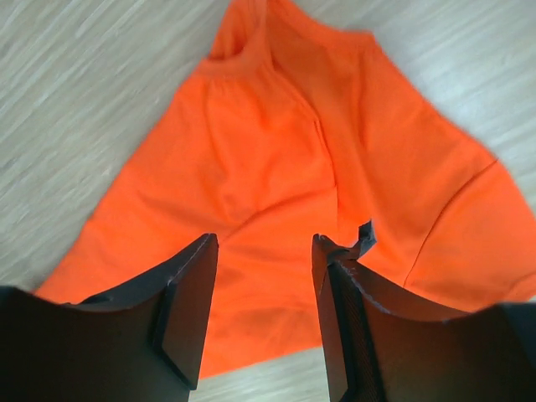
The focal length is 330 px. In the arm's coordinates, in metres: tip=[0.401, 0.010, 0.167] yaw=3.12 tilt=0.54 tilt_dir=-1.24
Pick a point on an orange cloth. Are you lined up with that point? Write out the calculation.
Orange cloth: pixel (296, 136)
Spot straight below the gripper: (301, 159)
Error right in the image ≈ -0.004 m
Error up in the image ≈ 0.021 m
Image right, in the arm's axes = (cos(yaw), sin(yaw)) = (cos(3.12), sin(3.12)) = (-1.000, 0.022)
Image up, in the arm's axes = (-sin(yaw), cos(yaw)) = (-0.022, -1.000)
Move = error right · image right + error up · image up = -0.004 · (-1.000, 0.022) + 0.021 · (-0.022, -1.000) = (0.004, -0.021) m
Goal = tip + move = (0.401, 0.010) + (0.004, -0.021) = (0.405, -0.011) m
Length of the move = √(0.004² + (-0.021)²) = 0.021 m
Lined up (within 0.02 m)? 0.021 ≥ 0.02, so no
